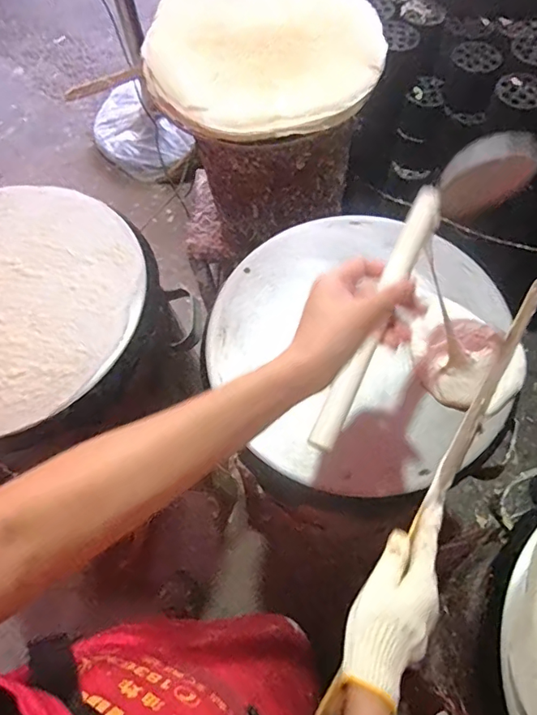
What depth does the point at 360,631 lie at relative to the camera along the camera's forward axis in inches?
16.76

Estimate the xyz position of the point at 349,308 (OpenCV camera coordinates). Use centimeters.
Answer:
(6.4, -3.8, 38.9)

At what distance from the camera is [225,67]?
0.812 m

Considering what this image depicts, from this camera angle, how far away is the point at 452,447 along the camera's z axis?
1.715 feet

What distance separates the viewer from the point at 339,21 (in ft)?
2.663

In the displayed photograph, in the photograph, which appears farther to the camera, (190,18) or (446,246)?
(190,18)

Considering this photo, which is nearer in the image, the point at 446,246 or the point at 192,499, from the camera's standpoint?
the point at 446,246

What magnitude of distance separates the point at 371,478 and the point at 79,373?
0.366m

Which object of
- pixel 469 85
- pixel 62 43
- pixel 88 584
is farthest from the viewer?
pixel 62 43

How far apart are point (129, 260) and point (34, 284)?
0.124 meters

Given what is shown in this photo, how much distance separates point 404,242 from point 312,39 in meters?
0.586

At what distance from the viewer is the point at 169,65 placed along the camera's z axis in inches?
31.21

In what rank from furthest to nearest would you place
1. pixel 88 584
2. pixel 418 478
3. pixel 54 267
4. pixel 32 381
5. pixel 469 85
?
pixel 88 584, pixel 469 85, pixel 54 267, pixel 32 381, pixel 418 478

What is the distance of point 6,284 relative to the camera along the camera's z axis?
2.248ft

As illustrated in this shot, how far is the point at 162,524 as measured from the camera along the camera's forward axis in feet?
4.318

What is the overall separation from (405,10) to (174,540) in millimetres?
1348

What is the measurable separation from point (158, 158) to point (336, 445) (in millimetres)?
1512

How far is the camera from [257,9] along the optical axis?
2.743 ft

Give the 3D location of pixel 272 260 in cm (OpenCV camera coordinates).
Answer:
(0.7, -12.9, 67.4)

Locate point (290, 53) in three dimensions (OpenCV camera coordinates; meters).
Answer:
(0.039, -0.497, 0.817)

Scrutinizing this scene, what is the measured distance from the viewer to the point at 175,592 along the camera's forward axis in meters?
1.259

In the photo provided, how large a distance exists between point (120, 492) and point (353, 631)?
24.0cm

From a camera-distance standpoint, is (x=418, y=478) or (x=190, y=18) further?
(x=190, y=18)
